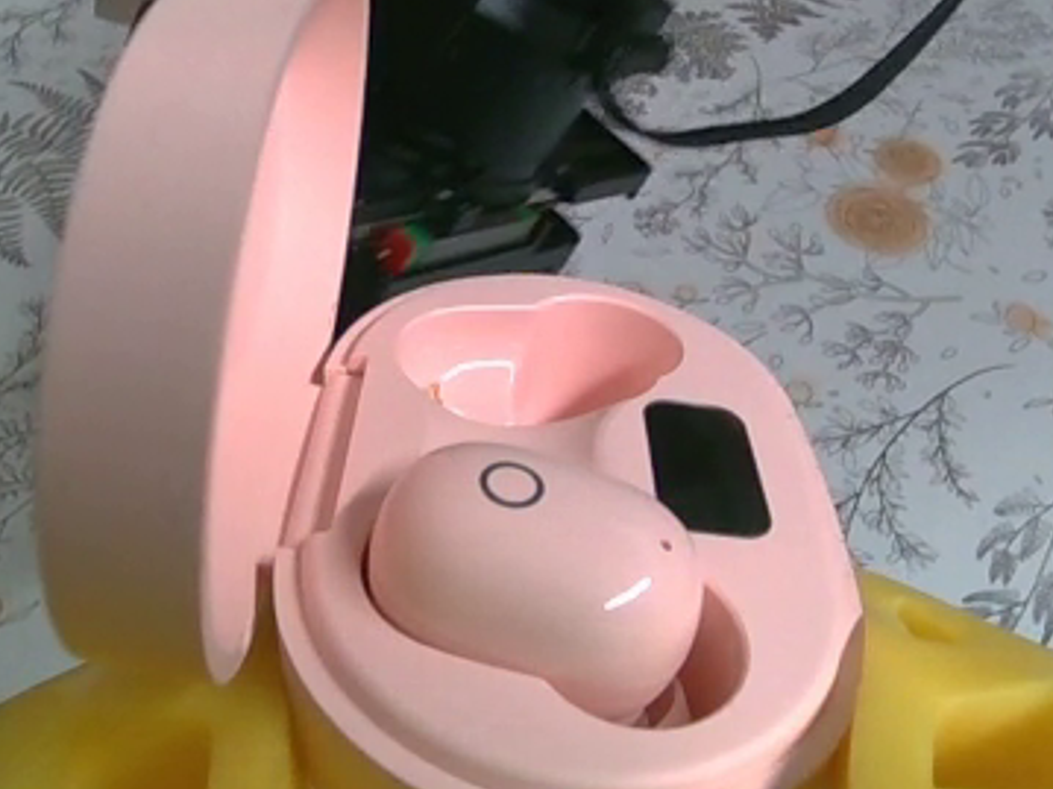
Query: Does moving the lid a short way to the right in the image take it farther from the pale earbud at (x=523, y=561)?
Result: no
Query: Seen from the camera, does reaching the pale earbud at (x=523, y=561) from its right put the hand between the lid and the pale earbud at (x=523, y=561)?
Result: no
